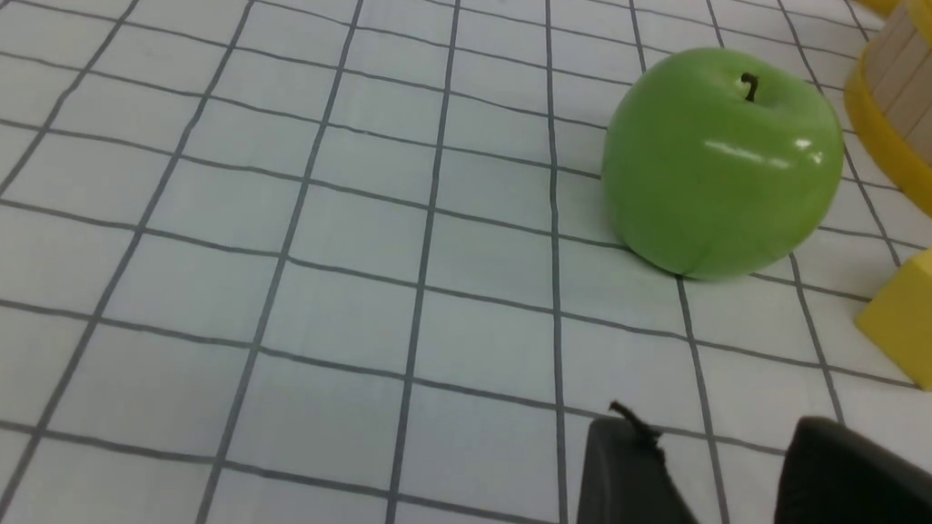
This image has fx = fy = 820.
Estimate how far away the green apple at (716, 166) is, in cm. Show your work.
True size: about 7.6 cm
Opposite edges: (612, 117), (823, 217)
Apparent size = sqrt((823 - 612)^2 + (217 - 117)^2) = 233 px
Depth = focal length * true size / apparent size = 820 * 7.6 / 233 = 26.7 cm
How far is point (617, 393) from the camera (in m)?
0.260
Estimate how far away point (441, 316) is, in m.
0.268
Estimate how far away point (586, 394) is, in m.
0.258
